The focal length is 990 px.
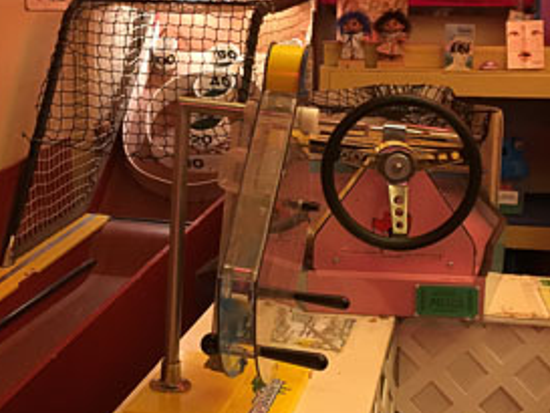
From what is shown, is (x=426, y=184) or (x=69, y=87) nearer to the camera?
(x=426, y=184)

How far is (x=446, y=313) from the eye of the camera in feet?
6.03

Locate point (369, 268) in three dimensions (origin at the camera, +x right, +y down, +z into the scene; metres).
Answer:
(0.17, 0.11, 1.87)

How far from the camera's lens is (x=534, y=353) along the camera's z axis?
6.12 ft

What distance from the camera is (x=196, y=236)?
7.85 ft

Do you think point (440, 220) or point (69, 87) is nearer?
point (440, 220)

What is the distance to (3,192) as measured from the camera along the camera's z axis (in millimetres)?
2906

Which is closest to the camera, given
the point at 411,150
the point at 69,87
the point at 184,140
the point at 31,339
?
the point at 184,140

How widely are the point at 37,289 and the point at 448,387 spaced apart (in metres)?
1.41

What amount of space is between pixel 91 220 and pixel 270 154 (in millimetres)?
2096

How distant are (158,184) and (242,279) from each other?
87.6 inches

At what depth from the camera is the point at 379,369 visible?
5.35 ft

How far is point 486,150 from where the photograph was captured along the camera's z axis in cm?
220

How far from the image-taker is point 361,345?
171 centimetres

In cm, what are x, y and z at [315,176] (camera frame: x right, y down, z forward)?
(7, -6, 187)

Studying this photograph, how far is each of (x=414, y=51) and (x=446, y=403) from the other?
2237mm

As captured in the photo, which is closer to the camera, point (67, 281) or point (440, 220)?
point (440, 220)

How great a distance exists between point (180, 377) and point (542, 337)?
0.74 meters

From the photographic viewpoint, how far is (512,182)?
397 cm

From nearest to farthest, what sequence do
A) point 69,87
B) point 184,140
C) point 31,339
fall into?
point 184,140 → point 31,339 → point 69,87

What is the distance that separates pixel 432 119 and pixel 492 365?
475 millimetres

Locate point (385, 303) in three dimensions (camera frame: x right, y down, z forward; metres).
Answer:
(0.20, 0.18, 1.86)

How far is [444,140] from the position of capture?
6.16 ft
